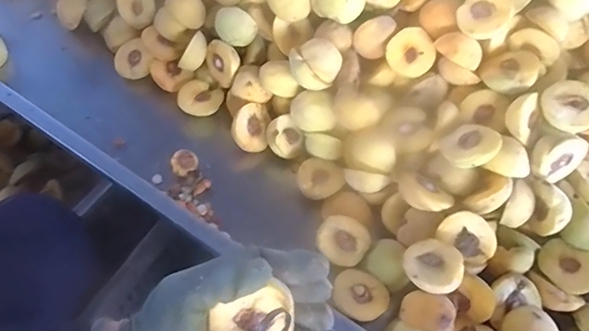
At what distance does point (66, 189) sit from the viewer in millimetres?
791

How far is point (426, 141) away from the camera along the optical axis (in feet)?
1.86

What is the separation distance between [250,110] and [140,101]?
6.65 inches

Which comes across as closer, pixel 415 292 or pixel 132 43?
pixel 415 292

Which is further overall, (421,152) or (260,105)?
(260,105)

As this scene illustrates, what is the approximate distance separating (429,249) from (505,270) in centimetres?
10.0

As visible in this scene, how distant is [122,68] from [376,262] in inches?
17.73

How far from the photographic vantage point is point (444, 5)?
59.1cm

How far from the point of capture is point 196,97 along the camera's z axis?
644 millimetres

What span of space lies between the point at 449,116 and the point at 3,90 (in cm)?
55.3

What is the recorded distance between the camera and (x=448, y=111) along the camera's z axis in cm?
56.2

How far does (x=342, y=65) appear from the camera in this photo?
596mm

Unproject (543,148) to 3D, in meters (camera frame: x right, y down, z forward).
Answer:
(0.284, -0.020, 0.543)

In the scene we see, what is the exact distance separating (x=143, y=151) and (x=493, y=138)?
43.4cm

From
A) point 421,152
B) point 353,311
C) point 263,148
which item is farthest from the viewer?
point 263,148

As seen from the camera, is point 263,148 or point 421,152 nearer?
point 421,152

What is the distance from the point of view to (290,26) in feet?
2.06

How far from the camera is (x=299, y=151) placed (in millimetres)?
637

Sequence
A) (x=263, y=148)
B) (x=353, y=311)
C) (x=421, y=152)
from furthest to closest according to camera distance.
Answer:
1. (x=263, y=148)
2. (x=421, y=152)
3. (x=353, y=311)

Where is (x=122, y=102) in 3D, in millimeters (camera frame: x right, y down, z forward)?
(-250, -91, 656)

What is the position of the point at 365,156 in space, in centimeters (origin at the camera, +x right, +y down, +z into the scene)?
(8.8, -1.1, 57.7)

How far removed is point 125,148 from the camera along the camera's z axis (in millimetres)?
610

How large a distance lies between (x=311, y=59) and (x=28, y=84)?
1.366 feet
